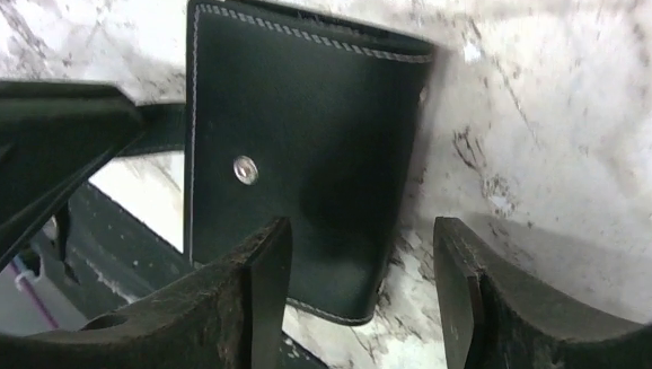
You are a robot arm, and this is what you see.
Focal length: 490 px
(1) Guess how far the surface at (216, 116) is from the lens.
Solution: 16.9 centimeters
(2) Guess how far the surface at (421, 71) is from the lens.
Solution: 13.5 centimeters
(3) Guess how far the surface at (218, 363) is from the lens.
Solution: 8.6 centimeters
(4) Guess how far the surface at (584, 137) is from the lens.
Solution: 12.1 centimeters
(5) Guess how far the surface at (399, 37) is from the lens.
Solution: 14.3 centimeters
